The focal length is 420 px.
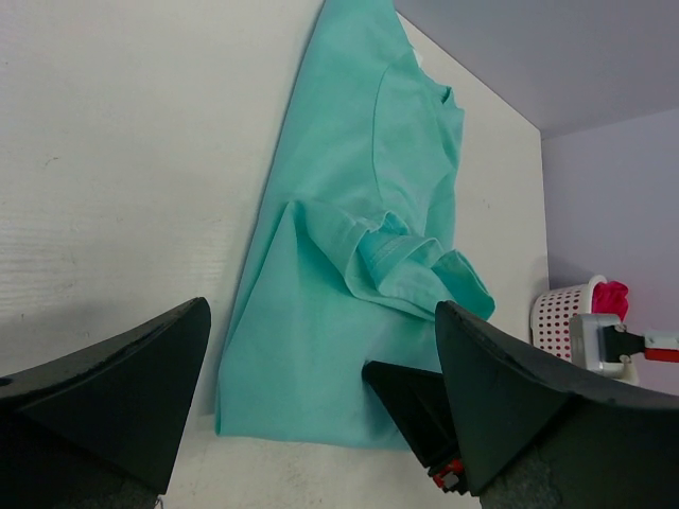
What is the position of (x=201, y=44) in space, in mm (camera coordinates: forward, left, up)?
(248, 82, 129)

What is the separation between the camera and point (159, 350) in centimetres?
10.8

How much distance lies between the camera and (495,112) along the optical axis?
0.599 m

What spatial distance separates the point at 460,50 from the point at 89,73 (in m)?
0.424

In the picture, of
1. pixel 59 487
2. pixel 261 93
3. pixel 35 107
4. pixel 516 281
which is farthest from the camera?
pixel 516 281

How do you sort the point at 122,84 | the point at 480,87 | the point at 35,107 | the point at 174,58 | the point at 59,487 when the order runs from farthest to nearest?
1. the point at 480,87
2. the point at 174,58
3. the point at 122,84
4. the point at 35,107
5. the point at 59,487

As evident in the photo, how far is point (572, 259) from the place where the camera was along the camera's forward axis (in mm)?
775

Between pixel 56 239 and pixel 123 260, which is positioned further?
pixel 123 260

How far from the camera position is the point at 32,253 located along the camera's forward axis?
0.180m

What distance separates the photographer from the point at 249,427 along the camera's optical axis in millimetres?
228

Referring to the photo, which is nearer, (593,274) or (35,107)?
(35,107)

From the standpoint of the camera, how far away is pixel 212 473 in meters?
0.237

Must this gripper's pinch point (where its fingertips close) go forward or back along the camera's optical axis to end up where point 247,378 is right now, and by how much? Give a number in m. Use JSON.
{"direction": "forward", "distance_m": 0.082}

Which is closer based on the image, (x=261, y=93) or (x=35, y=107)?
(x=35, y=107)

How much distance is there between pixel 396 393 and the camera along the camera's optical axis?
29.8 centimetres

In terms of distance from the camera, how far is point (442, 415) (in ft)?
0.925

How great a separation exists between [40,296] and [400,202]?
0.856 feet

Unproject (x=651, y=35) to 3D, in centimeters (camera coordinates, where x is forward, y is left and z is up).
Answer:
(46.0, -35.1, 24.9)

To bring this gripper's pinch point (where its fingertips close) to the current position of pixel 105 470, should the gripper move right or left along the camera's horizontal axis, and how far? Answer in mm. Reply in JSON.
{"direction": "left", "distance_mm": 42}

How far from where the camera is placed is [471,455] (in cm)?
11.0

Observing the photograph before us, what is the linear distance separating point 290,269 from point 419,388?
12.6 centimetres

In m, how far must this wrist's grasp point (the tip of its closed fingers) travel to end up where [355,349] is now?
0.158

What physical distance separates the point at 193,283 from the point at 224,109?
0.359ft

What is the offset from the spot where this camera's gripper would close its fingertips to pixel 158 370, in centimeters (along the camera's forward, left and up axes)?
(-4.2, 4.1, -1.2)

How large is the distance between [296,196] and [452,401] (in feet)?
0.603

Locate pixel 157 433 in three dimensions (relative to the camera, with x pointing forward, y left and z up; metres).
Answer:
(0.107, 0.047, -0.045)

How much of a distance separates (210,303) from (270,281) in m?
0.037
